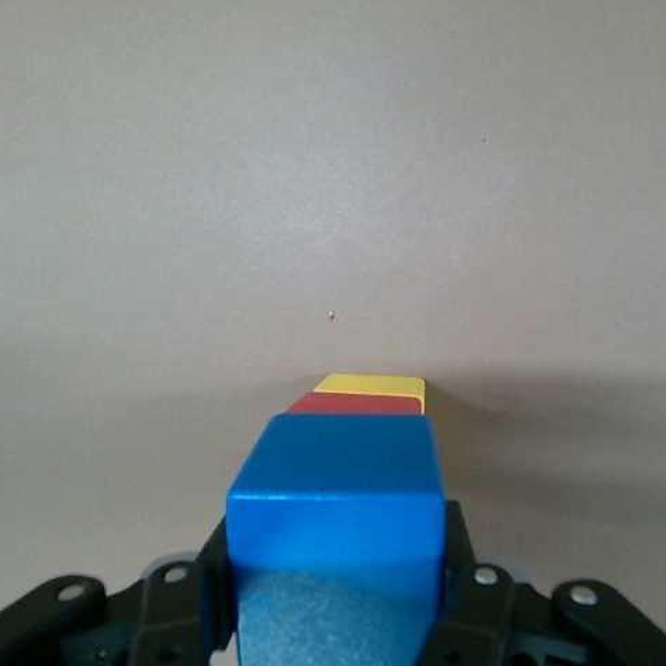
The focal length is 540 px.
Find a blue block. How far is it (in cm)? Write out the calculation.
Pixel: (336, 521)
Edges: (228, 539), (443, 539)
Span in the image = 443 - 228 = 215 px
True span ~ 5.0 cm
Depth = focal length * true span / span in the image = 540 * 5.0 / 215 = 12.6 cm
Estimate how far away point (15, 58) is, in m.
0.273
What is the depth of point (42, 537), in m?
0.294
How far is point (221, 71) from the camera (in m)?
0.267
